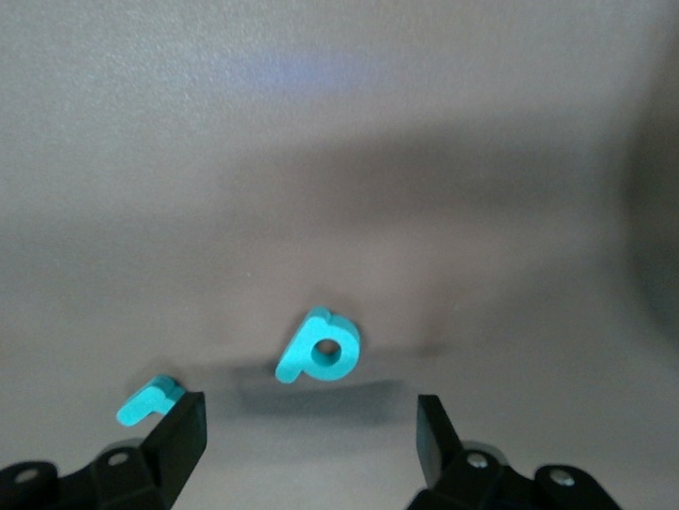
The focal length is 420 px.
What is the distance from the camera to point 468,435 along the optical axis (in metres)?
0.172

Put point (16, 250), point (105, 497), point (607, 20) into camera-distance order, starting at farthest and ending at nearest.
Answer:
point (16, 250), point (607, 20), point (105, 497)

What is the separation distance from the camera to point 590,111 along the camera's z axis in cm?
12.9

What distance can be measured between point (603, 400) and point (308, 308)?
124 mm

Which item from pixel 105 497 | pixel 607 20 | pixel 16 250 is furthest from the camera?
pixel 16 250

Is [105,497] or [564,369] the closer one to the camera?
[105,497]

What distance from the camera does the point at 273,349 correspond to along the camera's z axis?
162mm

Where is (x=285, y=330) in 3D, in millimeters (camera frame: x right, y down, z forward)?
(-21, 29, 159)

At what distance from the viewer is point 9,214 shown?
0.485 feet

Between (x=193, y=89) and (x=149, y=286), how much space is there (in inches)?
2.87

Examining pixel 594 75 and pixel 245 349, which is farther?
pixel 245 349

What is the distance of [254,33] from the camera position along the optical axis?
0.126 meters

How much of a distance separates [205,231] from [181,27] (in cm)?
6.5

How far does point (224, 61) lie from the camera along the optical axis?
0.129 metres

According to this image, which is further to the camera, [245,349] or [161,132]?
[245,349]

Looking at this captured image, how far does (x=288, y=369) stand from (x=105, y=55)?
12.2 cm

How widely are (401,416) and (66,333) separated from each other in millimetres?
138

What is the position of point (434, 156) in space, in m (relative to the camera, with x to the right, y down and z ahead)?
(0.031, -0.032, 0.136)

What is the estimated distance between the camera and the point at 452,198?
140 mm

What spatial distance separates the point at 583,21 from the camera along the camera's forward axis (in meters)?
0.121

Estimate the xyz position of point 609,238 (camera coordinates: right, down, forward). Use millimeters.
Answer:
(94, -6, 142)

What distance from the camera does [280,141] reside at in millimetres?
136

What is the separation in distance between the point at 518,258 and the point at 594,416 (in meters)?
0.079
